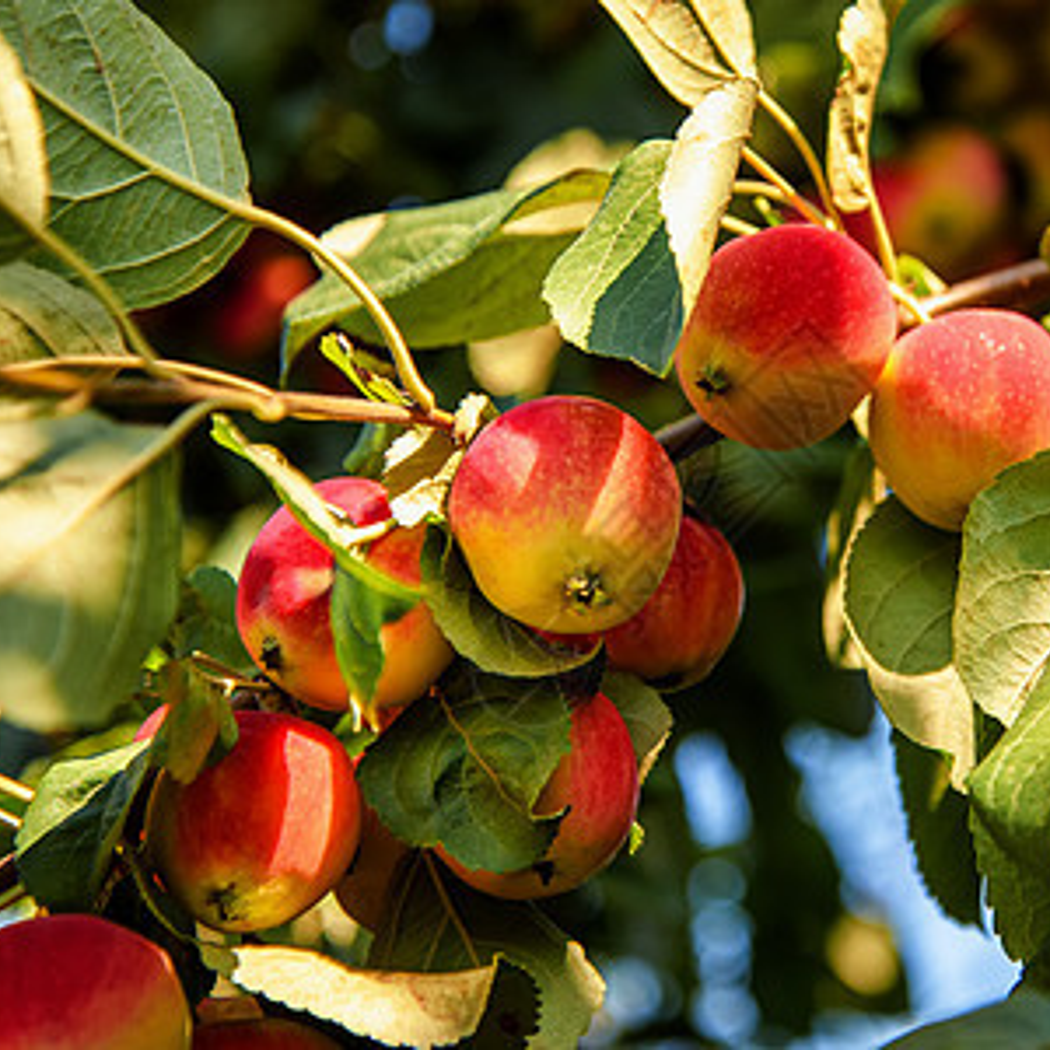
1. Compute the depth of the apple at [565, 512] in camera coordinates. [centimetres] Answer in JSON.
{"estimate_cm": 50.2}
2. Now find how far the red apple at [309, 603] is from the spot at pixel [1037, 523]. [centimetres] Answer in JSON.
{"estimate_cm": 14.8}
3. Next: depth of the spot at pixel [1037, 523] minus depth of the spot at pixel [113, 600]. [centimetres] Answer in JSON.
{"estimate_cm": 7.0}
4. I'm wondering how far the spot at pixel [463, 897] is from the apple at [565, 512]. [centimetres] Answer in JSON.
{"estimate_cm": 9.8}
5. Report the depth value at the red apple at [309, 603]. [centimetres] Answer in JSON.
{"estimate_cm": 51.7}
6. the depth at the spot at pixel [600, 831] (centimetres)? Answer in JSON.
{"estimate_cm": 52.7}
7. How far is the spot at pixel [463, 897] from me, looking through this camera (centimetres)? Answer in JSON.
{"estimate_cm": 55.0}
